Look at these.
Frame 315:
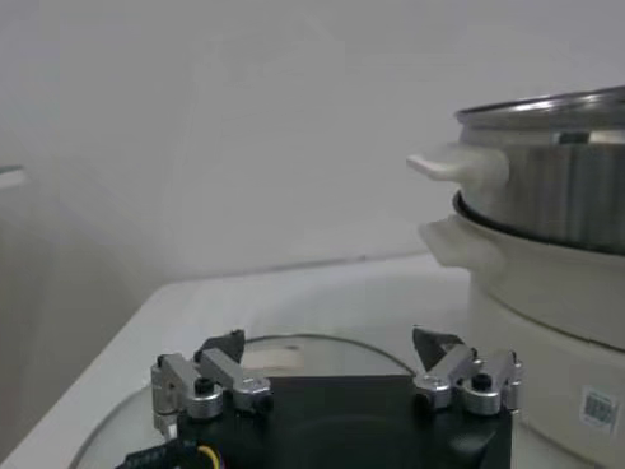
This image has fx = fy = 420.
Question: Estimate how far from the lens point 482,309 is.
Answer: 12.2 inches

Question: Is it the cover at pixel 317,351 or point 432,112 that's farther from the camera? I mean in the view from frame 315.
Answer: point 432,112

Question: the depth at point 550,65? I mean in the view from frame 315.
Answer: 23.0 inches

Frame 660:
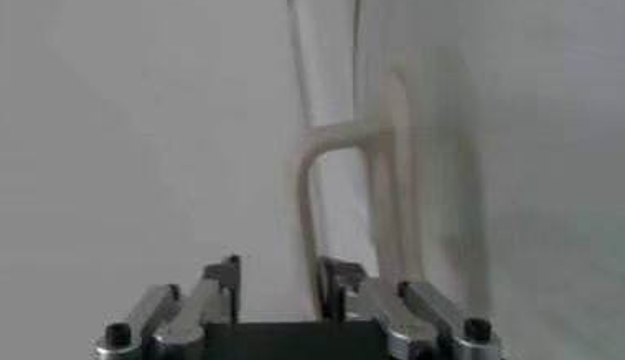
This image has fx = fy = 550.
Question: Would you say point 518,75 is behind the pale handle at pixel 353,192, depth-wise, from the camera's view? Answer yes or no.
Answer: no

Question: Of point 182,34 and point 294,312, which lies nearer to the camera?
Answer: point 182,34

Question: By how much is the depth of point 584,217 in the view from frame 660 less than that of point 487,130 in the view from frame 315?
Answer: 4.3 inches

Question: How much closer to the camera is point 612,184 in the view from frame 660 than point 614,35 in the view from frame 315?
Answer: 16.3 inches

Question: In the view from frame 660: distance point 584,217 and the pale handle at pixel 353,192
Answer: 11.5 inches

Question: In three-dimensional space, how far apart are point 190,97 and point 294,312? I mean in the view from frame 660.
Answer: 10.6 inches

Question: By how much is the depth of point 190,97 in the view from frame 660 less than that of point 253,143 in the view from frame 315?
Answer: 3.4 inches

